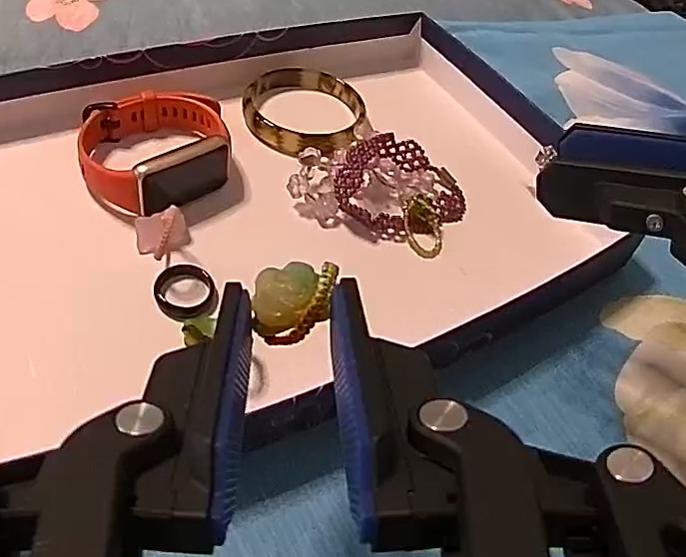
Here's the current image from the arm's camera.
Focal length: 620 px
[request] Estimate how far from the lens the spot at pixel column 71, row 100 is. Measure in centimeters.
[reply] 25.6 cm.
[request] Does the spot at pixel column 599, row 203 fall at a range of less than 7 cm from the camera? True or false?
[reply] False.
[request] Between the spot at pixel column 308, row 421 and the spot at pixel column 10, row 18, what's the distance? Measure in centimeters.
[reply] 40.5 cm.
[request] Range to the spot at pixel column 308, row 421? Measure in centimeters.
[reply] 19.2 cm.
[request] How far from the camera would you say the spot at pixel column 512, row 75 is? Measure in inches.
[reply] 14.3 in.
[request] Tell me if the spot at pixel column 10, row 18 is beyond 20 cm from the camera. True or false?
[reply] True.
